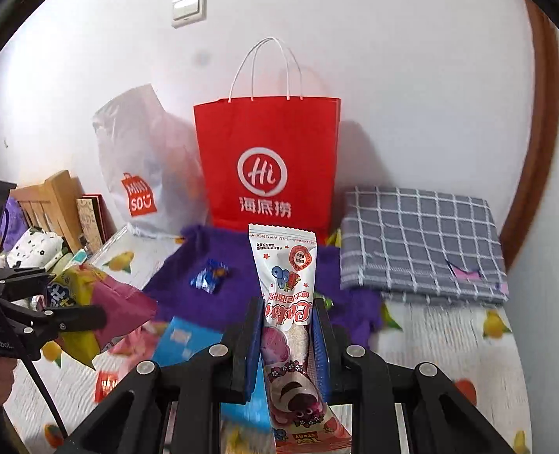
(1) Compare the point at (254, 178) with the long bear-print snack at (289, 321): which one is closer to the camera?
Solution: The long bear-print snack at (289, 321) is closer.
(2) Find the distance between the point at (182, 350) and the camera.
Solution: It's about 223 millimetres away.
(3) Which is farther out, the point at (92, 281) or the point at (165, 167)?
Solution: The point at (165, 167), it's more distant.
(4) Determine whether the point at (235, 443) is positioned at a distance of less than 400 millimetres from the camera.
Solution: Yes
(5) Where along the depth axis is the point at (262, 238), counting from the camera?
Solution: About 126 millimetres from the camera.
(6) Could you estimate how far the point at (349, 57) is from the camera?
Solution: I'd estimate 355 millimetres.
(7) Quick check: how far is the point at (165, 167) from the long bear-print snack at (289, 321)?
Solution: Close to 395 millimetres.
